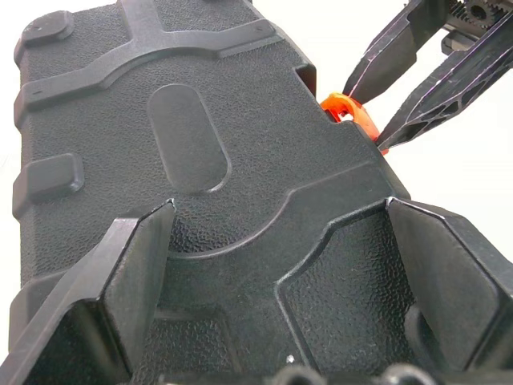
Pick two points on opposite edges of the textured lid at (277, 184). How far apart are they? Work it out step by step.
Physical size ~ 12.0 cm
Edges: (68, 194), (396, 179)
Size in the image = sqrt((396 - 68)**2 + (194 - 179)**2) = 328 px
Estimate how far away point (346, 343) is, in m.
0.085
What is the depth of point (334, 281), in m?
0.095
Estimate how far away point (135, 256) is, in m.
0.069
